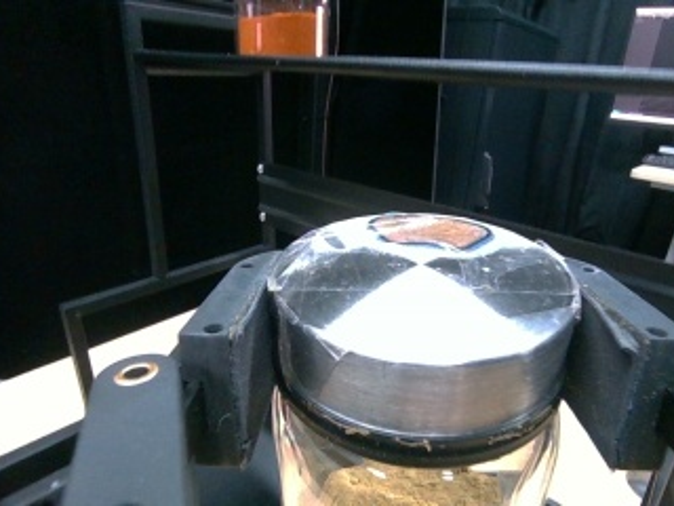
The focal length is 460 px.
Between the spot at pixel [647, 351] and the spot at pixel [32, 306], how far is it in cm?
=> 131.3 centimeters
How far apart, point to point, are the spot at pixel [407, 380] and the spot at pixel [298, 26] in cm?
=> 25.8 centimeters
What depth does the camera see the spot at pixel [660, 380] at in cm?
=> 6.6 centimeters
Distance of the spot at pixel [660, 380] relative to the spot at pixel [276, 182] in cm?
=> 33.1 centimeters
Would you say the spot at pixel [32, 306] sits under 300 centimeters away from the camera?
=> yep
